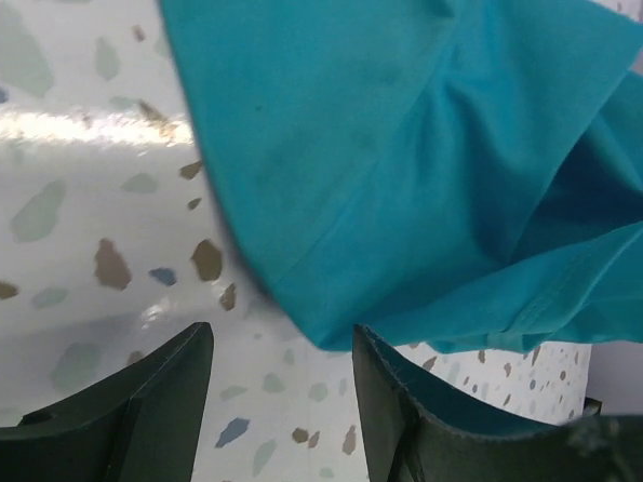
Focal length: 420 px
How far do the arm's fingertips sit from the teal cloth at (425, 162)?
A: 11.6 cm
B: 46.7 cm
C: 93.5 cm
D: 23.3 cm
A: 11.6 cm
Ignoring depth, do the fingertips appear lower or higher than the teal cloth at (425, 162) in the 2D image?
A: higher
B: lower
B: lower
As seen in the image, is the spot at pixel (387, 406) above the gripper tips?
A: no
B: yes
A: no
